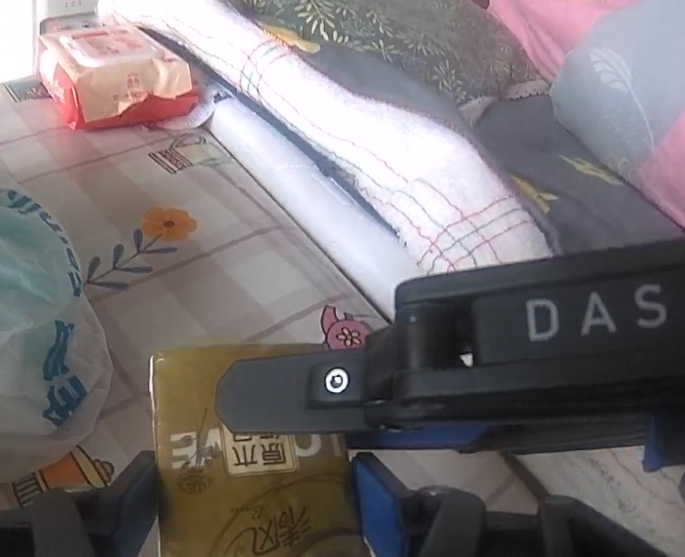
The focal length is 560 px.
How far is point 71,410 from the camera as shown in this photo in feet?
0.750

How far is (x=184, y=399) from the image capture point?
0.455 feet

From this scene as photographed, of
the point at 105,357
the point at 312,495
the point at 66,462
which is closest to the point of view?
the point at 312,495

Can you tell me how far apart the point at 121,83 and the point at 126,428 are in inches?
12.31

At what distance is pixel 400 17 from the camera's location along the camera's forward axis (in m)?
0.577

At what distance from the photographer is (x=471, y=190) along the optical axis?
0.359 meters

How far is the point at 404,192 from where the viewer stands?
36.8 cm

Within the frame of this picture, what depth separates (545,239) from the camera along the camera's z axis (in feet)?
1.152

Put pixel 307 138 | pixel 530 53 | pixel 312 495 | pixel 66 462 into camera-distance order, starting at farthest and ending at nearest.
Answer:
pixel 530 53 → pixel 307 138 → pixel 66 462 → pixel 312 495

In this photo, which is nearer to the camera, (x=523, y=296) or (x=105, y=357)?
(x=523, y=296)

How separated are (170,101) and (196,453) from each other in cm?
39.3

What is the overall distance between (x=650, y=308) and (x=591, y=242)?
379mm

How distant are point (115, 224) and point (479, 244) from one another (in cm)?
23.4

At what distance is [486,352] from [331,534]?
2.79 inches

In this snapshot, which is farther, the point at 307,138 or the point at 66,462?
the point at 307,138

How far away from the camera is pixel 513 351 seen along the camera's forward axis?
0.080m

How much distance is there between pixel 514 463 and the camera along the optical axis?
0.931 ft

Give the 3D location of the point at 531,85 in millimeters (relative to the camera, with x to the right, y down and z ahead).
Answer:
(280, -281, 755)

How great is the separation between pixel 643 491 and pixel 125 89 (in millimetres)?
468

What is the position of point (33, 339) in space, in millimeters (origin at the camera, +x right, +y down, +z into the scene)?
(-126, 24, 204)

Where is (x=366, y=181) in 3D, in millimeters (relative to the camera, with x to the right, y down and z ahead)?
(18, -69, 397)

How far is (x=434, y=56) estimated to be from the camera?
54.4cm

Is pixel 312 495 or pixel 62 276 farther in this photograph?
pixel 62 276
